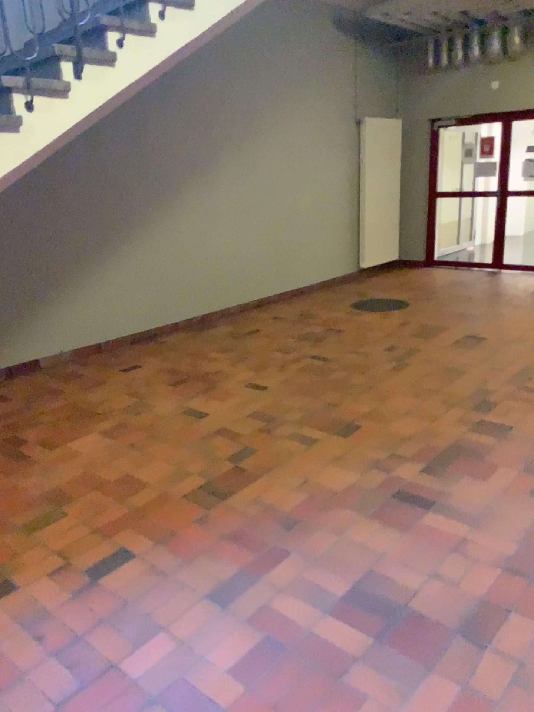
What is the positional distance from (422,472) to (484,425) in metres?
0.72

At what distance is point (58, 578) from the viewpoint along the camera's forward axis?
2326 mm

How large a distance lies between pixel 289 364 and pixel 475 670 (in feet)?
10.2

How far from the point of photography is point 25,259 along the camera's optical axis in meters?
4.84

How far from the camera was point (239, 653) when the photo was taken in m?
1.92

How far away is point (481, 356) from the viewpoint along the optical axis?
477 centimetres

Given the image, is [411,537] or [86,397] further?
[86,397]

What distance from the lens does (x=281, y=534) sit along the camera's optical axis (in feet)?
8.40

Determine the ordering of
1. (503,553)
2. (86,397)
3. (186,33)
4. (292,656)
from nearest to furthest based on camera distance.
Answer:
(292,656) → (503,553) → (186,33) → (86,397)

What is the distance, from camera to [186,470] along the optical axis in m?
3.13

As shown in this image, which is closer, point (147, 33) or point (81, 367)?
point (147, 33)

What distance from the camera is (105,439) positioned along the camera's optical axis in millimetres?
3527

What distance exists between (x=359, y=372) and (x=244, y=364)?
937 mm

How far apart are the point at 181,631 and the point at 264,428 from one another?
166cm

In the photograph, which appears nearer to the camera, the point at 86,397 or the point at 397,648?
the point at 397,648

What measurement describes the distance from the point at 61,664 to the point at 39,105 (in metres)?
2.48

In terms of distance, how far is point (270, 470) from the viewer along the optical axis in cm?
310

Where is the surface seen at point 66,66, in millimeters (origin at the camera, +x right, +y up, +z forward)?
(-1021, 1443, 3021)

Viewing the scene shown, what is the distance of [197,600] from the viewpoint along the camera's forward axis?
2.18 metres

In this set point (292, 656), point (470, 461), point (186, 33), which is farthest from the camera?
point (186, 33)

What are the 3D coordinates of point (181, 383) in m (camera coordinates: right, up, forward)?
(-0.64, -0.27, 4.41)

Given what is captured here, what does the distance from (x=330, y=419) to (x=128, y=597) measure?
5.93ft

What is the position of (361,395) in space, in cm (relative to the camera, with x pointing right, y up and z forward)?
(66, -32, 406)
